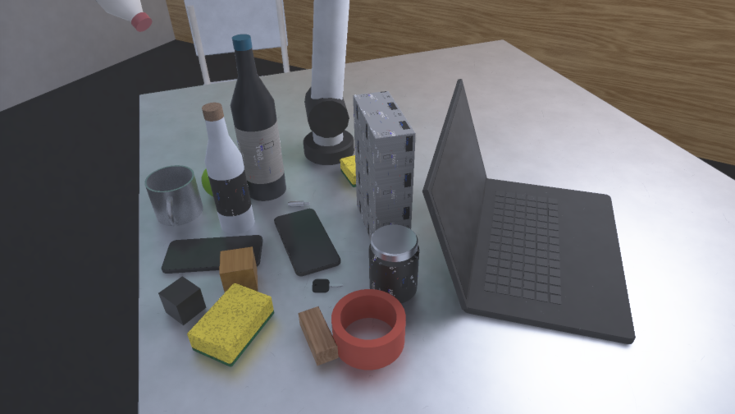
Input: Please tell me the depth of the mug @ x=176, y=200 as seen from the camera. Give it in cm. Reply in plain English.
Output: 88 centimeters from the camera.
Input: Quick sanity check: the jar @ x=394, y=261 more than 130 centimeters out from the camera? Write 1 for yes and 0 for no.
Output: 0
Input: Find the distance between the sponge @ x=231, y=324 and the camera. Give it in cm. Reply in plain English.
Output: Its depth is about 69 centimeters.
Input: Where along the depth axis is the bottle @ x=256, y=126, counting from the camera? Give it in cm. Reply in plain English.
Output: I'd estimate 87 centimeters.
